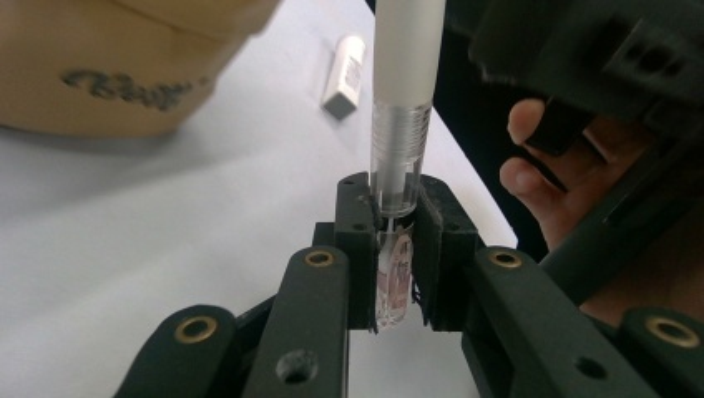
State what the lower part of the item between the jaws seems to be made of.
It seems to be made of clear plastic.
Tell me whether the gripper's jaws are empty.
No, the jaws are closed around a slim object.
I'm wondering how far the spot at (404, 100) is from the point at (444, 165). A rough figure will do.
317 mm
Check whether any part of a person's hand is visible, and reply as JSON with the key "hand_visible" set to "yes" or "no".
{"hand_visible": "yes"}
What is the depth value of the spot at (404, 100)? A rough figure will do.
77 mm
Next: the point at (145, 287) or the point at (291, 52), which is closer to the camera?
The point at (145, 287)
